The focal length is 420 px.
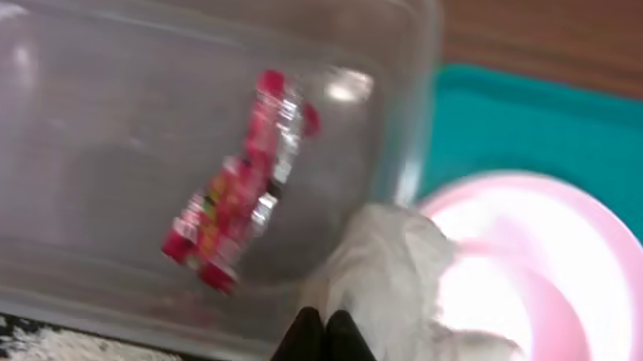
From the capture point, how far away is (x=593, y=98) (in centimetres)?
28.0

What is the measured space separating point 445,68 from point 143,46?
8.27 inches

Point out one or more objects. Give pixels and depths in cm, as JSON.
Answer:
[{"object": "crumpled tissue", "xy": [407, 285], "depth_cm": 10.3}, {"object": "red wrapper", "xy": [236, 181], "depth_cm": 24.0}]

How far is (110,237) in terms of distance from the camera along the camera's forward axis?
27.5 centimetres

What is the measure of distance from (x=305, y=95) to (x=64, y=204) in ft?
0.58

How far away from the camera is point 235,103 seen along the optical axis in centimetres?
28.7

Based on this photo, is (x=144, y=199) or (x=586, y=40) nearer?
(x=144, y=199)

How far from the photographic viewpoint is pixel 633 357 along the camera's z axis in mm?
256

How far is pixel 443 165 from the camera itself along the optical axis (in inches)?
11.25

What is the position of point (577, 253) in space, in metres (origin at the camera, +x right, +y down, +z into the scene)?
(0.167, 0.048, 0.267)

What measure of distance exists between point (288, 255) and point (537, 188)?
6.58 inches

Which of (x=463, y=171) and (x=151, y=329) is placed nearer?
(x=151, y=329)

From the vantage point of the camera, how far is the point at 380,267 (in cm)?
10.2

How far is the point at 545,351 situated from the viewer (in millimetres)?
263

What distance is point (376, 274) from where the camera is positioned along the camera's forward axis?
10.0 cm

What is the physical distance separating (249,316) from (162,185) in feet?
0.34

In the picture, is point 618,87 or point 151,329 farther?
point 618,87

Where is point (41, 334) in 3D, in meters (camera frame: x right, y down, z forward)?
(-0.182, 0.100, 0.267)
